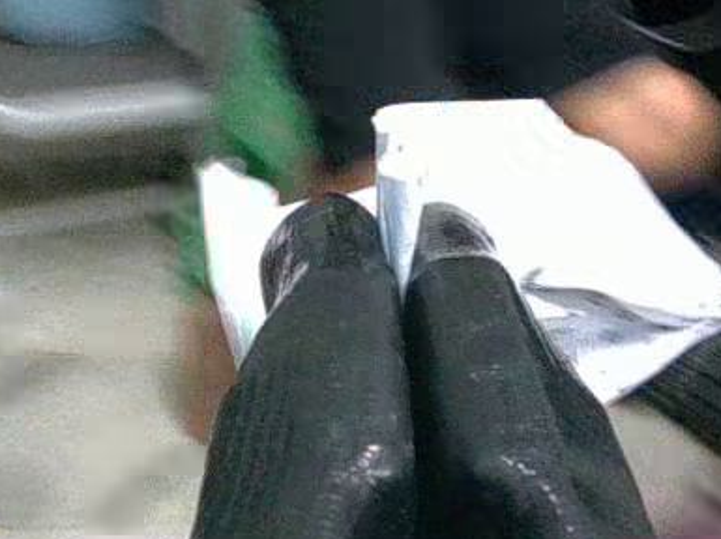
[INFO] the spot at pixel (643, 356) / the crumpled white wrapper seen at (549, 227) distance: 1 inch
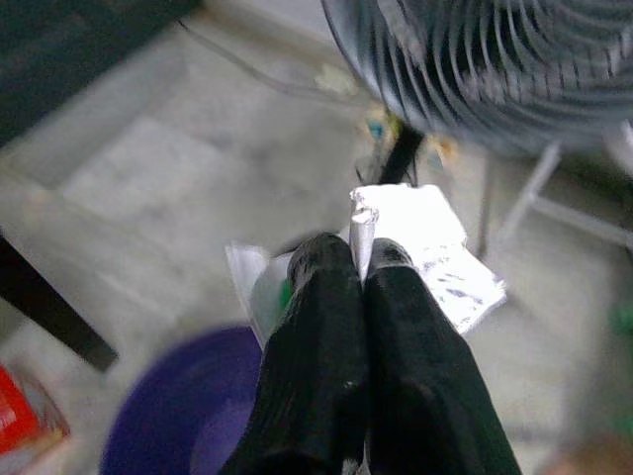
[INFO] the crumpled silver wrapper seen at (425, 237) / the spot at pixel (71, 123) distance: 40 inches
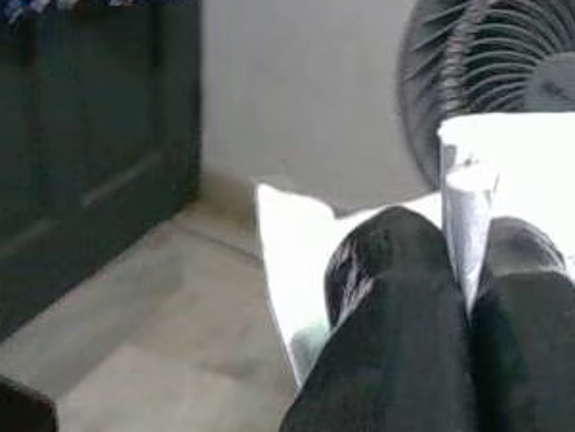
[INFO] the spot at pixel (373, 274) / the spot at pixel (447, 64) distance: 21 inches
